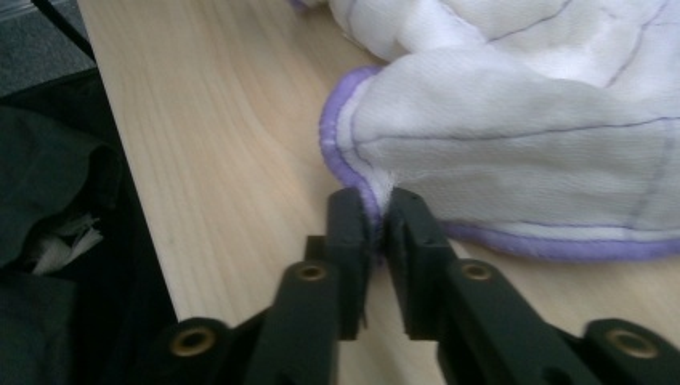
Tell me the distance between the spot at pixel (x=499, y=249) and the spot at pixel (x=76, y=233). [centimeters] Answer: Estimated: 24.2cm.
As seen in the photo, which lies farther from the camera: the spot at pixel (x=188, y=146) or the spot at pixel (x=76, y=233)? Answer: The spot at pixel (x=76, y=233) is further away.
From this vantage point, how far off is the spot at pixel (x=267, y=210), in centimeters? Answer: That's 12.1cm.
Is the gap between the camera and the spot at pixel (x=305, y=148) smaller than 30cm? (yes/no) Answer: Yes
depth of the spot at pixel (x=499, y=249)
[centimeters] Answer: 9.5cm.
